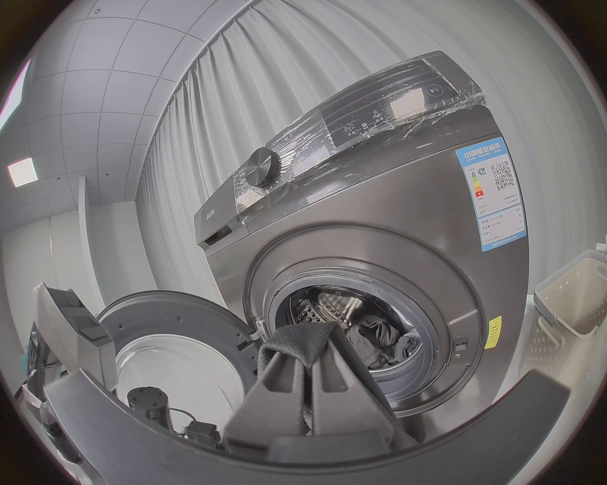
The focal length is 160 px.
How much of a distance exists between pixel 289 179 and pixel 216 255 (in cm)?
27.3

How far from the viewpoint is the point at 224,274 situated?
36.5cm

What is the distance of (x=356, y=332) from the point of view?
39.4 centimetres

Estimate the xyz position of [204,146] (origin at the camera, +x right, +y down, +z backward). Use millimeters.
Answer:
(-787, -761, -1061)

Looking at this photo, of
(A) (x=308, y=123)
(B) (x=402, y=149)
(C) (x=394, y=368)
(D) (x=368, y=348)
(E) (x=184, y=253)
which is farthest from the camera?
(E) (x=184, y=253)

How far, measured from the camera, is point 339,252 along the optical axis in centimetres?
21.9

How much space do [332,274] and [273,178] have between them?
159 millimetres

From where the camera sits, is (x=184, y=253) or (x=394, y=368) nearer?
(x=394, y=368)

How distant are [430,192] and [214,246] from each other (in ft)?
1.351

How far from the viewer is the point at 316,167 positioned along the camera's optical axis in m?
0.187

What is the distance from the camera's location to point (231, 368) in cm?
28.7

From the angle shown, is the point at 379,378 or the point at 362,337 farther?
the point at 362,337

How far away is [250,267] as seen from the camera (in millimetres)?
308

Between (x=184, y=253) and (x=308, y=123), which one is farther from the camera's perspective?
(x=184, y=253)

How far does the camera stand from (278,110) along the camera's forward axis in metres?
0.729

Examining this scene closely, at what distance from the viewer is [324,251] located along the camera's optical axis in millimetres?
229

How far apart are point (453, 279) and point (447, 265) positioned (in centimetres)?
2.1

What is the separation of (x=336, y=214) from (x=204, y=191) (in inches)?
50.28

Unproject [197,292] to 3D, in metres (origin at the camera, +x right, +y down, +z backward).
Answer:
(-1.180, 0.562, -1.581)

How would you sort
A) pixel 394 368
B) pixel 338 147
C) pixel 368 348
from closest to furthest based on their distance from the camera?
pixel 338 147 → pixel 394 368 → pixel 368 348

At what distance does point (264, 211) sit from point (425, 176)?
8.59 inches

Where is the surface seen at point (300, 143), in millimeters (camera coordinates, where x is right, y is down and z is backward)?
(-4, -129, -195)

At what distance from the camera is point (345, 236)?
0.205 metres
